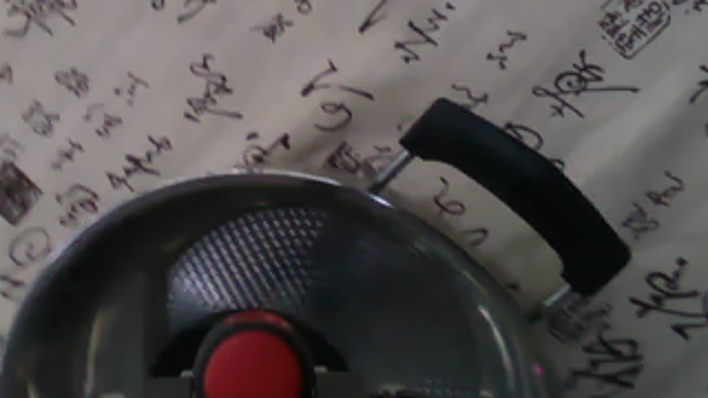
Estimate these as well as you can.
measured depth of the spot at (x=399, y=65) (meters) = 0.519
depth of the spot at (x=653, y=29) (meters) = 0.498
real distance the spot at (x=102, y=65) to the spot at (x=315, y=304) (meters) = 0.179
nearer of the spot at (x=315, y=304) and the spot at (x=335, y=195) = spot at (x=335, y=195)
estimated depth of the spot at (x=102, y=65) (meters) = 0.547
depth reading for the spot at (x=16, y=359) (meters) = 0.508
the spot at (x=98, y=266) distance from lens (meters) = 0.515
